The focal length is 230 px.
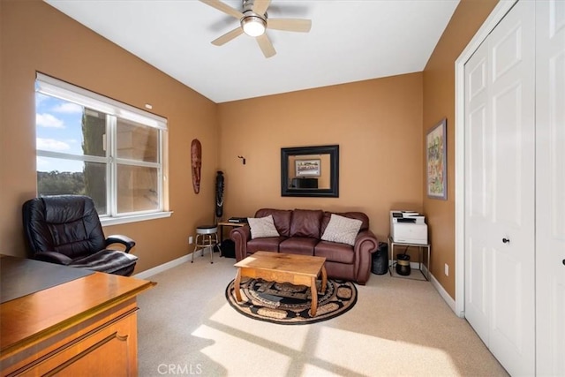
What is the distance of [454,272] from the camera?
7.66ft

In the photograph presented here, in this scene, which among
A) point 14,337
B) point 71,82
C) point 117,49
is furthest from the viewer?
point 117,49

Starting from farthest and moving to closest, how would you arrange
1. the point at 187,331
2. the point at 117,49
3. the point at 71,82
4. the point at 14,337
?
the point at 117,49, the point at 71,82, the point at 187,331, the point at 14,337

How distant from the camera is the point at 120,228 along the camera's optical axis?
2900 mm

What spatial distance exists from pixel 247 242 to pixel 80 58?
2978 mm

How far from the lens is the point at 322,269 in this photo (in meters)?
2.65

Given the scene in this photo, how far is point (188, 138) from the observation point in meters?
4.04

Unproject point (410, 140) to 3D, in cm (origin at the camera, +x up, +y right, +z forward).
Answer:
(74, 200, 361)

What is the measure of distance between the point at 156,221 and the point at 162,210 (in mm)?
267

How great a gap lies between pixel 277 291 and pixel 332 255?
2.82 feet

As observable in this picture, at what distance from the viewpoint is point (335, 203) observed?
401cm

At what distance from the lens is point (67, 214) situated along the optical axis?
226 cm

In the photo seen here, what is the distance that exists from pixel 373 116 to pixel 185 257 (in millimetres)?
3915

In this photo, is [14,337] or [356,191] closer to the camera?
[14,337]

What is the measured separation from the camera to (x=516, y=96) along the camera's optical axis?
148 centimetres

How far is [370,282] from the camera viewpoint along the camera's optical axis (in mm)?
3072

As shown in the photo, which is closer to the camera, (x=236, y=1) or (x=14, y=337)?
(x=14, y=337)

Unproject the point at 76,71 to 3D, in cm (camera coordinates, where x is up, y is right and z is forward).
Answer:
(125, -220, 247)

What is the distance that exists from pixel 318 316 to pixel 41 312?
2030mm

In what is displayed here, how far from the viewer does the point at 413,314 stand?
2.28 meters

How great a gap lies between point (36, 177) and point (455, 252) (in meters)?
4.10

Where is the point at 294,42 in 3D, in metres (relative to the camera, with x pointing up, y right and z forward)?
(1.77, 0.15, 2.82)

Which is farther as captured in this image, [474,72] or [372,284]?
[372,284]
